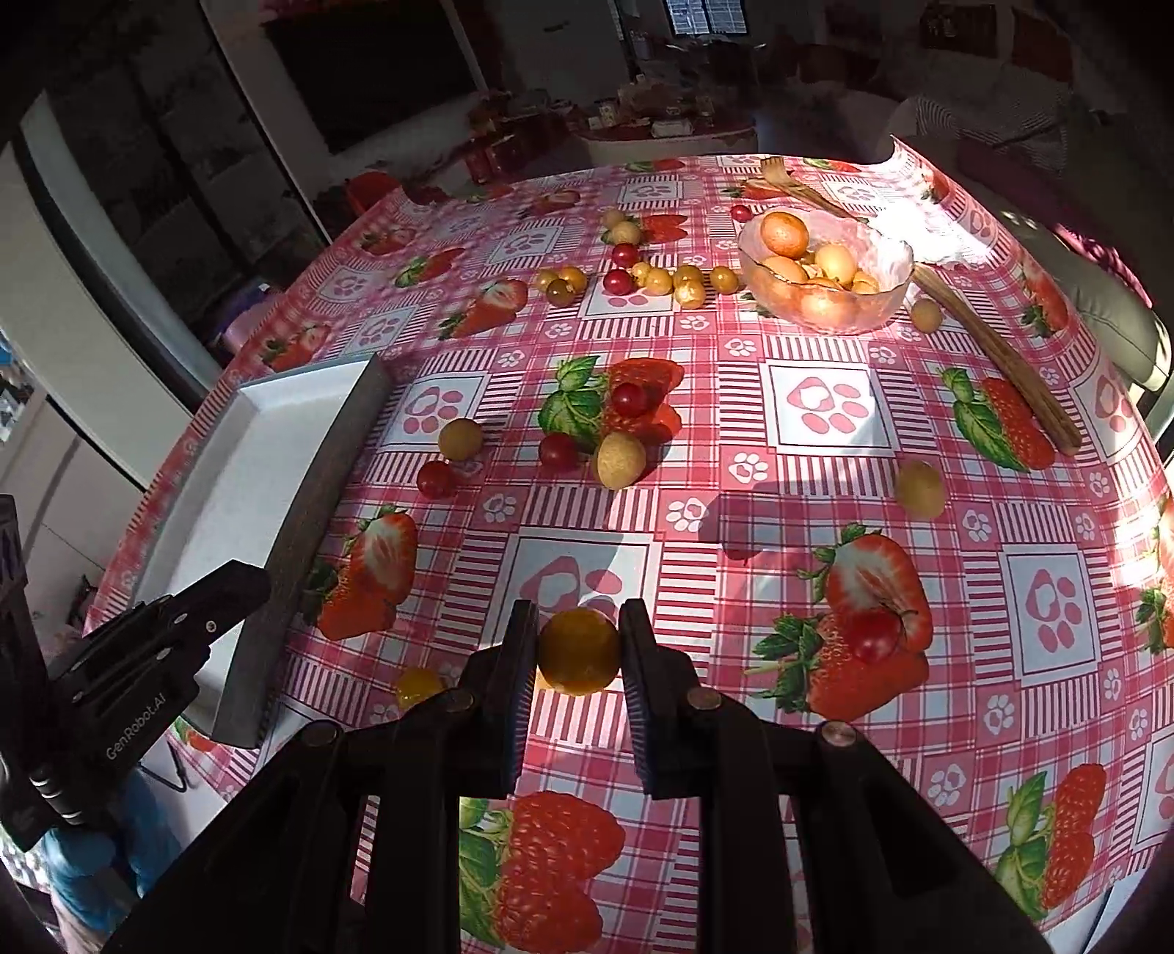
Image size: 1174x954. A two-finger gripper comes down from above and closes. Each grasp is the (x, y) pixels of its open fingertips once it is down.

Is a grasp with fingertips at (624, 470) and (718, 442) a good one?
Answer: No

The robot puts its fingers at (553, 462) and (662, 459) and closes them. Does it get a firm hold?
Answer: No

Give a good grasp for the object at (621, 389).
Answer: [[587, 415], [676, 398]]

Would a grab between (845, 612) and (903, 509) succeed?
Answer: No

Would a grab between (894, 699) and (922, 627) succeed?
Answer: No

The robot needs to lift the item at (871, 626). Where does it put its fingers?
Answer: [[842, 600], [894, 680]]

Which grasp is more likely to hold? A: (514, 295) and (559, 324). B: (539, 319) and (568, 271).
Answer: B

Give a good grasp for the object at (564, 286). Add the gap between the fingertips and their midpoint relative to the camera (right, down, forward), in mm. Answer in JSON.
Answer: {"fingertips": [[530, 283], [583, 306]], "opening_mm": 76, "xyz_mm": [-17, -167, 336]}

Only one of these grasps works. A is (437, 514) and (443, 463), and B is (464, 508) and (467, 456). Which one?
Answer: A

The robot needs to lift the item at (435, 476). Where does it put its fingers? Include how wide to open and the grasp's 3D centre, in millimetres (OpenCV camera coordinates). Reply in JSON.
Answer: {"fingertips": [[414, 511], [470, 463]], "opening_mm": 43, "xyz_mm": [-77, -8, 251]}

